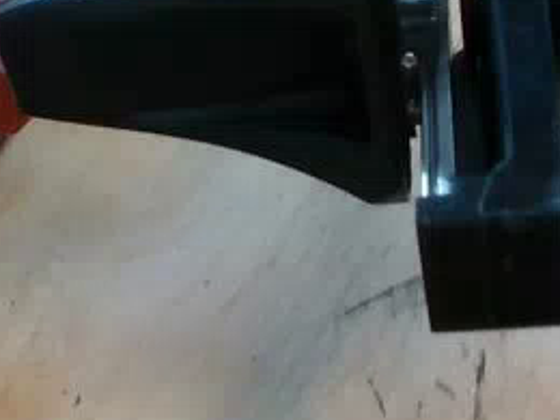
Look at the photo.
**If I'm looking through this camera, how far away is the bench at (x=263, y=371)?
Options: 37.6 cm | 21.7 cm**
37.6 cm

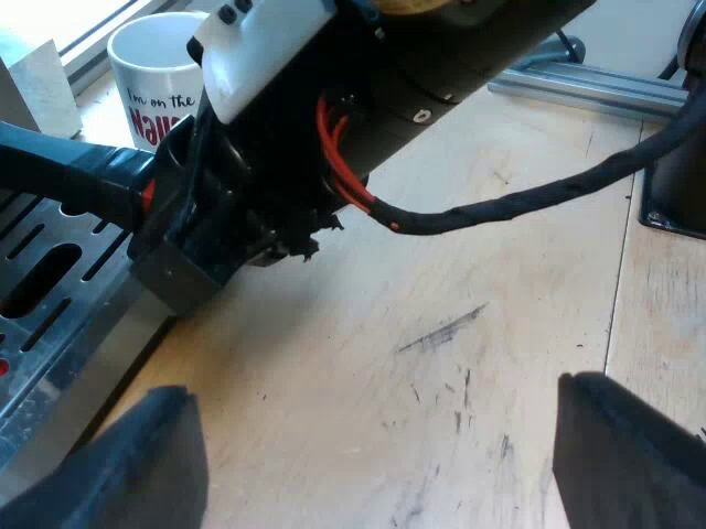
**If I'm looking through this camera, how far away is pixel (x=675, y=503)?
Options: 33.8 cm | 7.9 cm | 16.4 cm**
7.9 cm

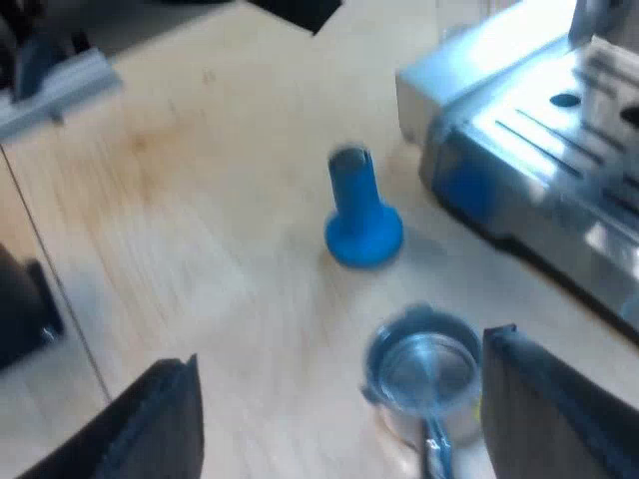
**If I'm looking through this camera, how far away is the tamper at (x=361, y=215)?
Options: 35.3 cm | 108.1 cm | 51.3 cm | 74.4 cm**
35.3 cm

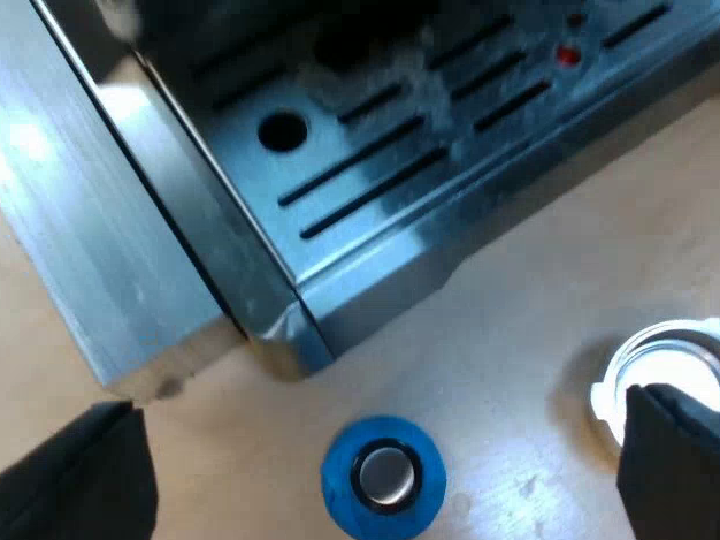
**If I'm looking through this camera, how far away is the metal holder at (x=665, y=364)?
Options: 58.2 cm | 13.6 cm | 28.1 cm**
28.1 cm

